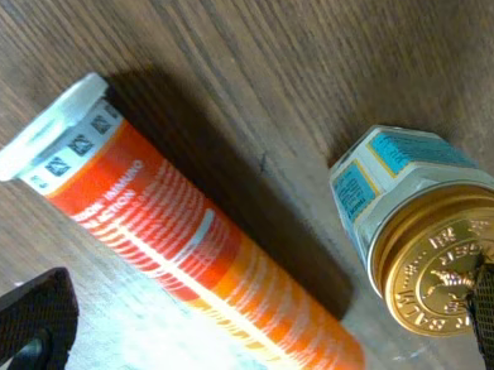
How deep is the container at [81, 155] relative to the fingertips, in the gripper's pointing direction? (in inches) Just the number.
0.6
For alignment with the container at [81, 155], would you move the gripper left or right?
left
